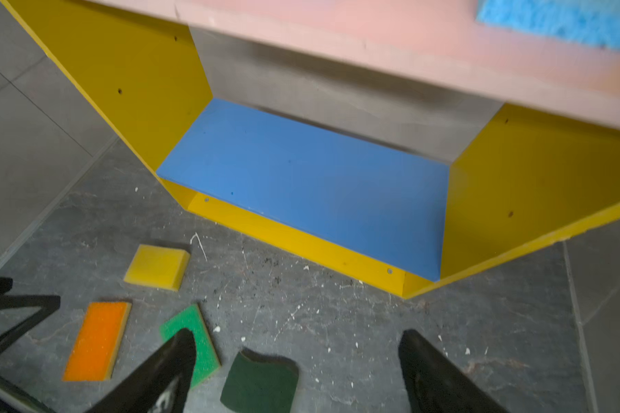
In this photo, which way should my eyes move to go from the bright green sponge near x=190, y=319 to the blue sponge near x=553, y=14, right or left? right
Which would a lidar pulse from the camera bounce back from sooner: the bright green sponge near x=190, y=319 or the blue sponge near x=553, y=14? the blue sponge
To slide the bright green sponge near x=190, y=319 away from the centre of the photo, which side of it should you push on, right or left? right
Starting a slow upward pan at the bottom of the picture, which would a viewer see before the other: the bright green sponge near x=190, y=319 or the blue sponge near x=553, y=14? the bright green sponge
